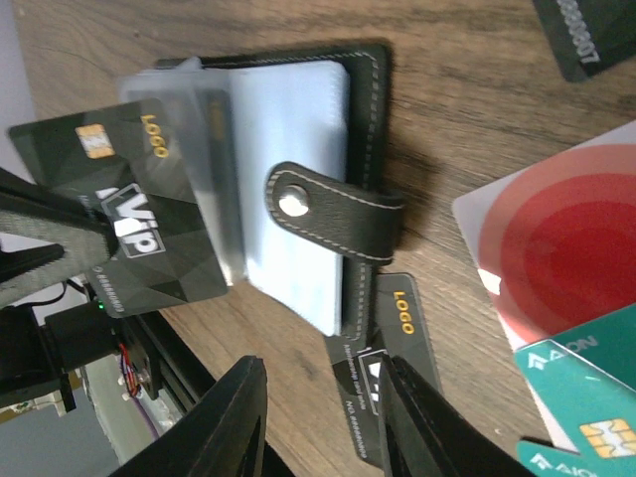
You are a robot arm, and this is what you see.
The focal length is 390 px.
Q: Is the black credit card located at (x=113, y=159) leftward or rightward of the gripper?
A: left
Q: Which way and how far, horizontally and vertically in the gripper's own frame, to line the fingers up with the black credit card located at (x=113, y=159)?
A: left by 7.8 cm and up by 3.7 cm
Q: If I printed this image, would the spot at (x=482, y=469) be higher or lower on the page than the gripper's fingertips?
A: lower
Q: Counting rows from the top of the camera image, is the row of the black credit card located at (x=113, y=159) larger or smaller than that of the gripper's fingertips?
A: smaller
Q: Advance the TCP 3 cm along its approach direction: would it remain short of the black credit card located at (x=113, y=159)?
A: yes
